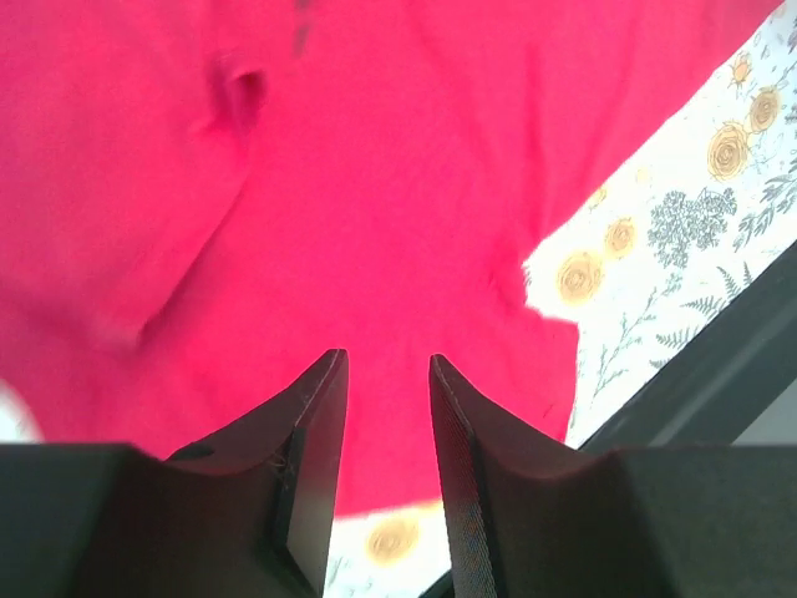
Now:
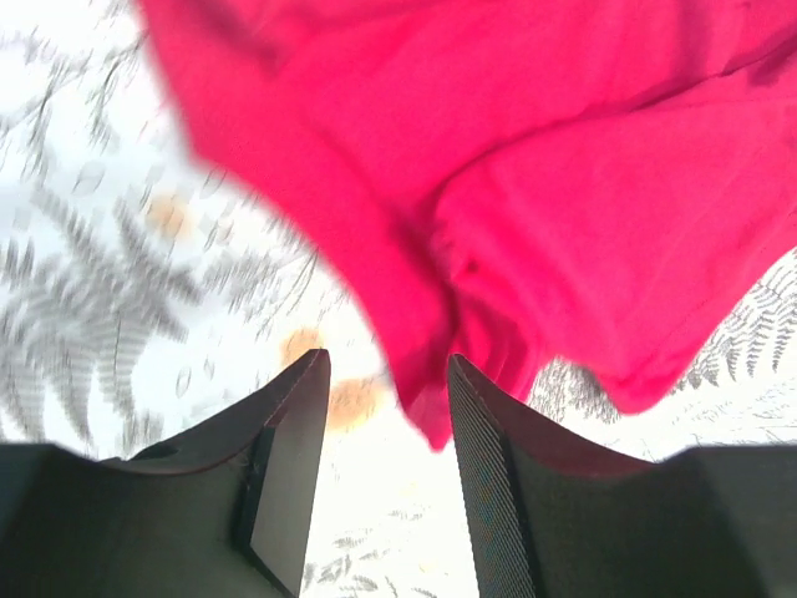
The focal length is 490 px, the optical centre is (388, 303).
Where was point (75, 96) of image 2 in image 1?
out of view
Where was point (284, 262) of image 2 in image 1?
out of view
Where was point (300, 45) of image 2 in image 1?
out of view
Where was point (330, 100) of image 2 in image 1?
out of view
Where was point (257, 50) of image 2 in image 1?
out of view
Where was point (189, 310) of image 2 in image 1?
out of view
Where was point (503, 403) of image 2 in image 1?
on the gripper
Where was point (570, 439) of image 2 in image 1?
on the gripper
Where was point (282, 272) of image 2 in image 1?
out of view
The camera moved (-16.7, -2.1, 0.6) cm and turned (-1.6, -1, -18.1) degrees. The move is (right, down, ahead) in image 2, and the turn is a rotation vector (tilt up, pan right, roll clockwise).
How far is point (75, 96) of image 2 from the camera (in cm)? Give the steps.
Match in image 1: out of view, so can't triangulate
Depth by eye: about 17.3 cm
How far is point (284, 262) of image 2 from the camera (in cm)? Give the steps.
Match in image 1: out of view, so can't triangulate
Depth by eye: about 21.2 cm
